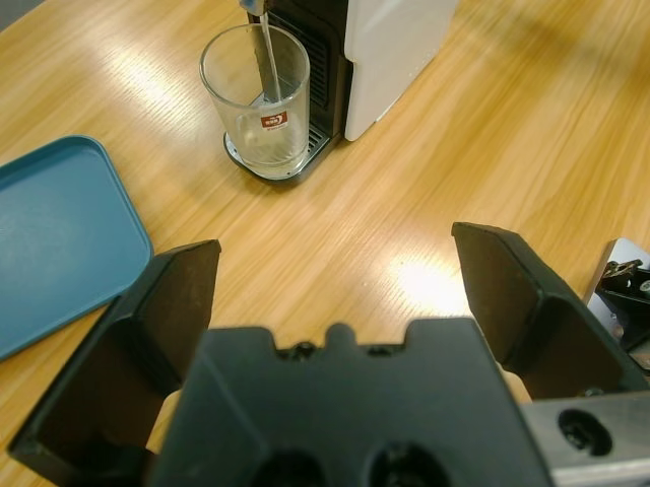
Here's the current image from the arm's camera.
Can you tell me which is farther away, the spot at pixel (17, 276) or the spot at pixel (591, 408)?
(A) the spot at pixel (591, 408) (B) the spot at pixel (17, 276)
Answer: B
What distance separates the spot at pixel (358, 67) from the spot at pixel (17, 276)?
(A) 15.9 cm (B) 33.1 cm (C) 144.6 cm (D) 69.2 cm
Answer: B
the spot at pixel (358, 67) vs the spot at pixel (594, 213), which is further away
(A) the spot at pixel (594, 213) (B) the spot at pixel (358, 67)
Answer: A
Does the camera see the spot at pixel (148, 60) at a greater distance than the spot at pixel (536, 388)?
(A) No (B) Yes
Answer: B
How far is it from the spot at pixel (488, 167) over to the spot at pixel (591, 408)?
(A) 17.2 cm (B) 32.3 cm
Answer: B
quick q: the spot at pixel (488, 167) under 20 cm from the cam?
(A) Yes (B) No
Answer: B
